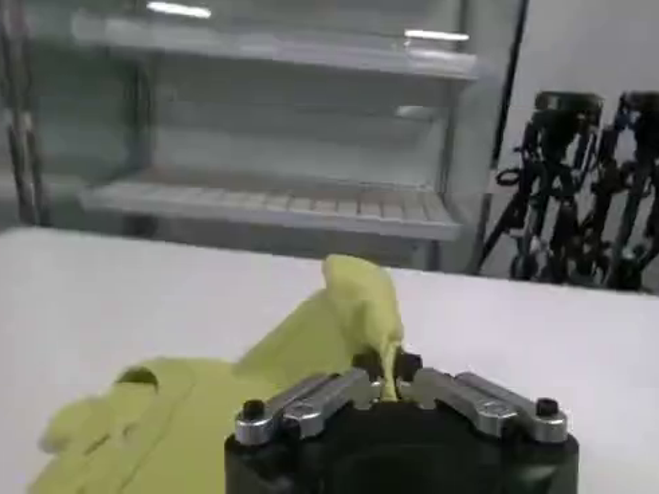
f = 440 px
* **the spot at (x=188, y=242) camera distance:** 1.486 metres
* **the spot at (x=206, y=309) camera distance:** 0.461 metres
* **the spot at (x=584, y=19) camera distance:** 1.379 metres
